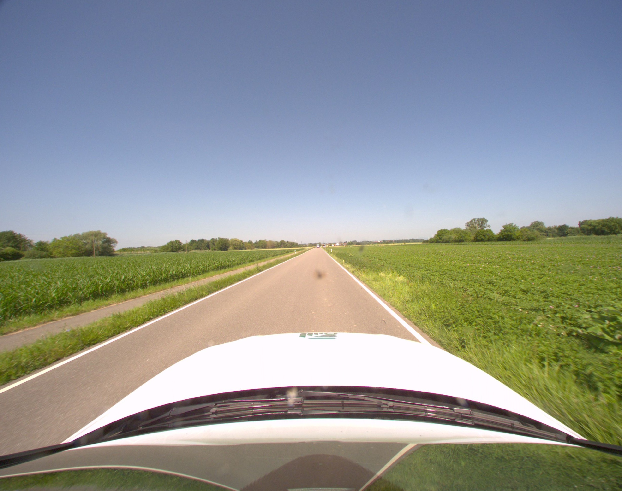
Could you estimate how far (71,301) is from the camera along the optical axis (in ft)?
28.9

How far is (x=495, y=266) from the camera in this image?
13864 mm

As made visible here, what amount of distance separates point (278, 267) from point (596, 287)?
16.4m

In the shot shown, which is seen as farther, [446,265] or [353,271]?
[446,265]

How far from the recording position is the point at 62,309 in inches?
331

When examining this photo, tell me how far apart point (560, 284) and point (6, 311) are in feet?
56.9

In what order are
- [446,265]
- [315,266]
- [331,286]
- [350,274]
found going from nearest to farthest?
[331,286]
[350,274]
[446,265]
[315,266]

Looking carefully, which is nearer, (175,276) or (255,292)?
(255,292)

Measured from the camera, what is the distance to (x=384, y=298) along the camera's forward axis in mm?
6600

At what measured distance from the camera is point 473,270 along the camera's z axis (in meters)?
12.0

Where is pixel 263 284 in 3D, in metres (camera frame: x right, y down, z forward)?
(-2.25, 1.72, 10.01)

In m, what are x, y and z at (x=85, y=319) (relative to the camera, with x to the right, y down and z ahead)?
(-6.99, 2.26, 7.09)

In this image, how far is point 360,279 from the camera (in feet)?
34.0

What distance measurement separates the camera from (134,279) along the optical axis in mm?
12714

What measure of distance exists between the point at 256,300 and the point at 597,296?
8767 mm

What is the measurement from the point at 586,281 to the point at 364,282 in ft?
24.3

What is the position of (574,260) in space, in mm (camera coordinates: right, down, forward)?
(17268, 1084, 15528)

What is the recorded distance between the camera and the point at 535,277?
29.2 feet

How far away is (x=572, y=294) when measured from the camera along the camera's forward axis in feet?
18.9

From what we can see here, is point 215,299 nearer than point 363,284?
Yes

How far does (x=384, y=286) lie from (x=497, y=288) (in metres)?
3.36

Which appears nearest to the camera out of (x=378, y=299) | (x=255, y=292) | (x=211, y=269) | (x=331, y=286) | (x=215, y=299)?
(x=378, y=299)

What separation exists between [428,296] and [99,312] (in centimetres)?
1020
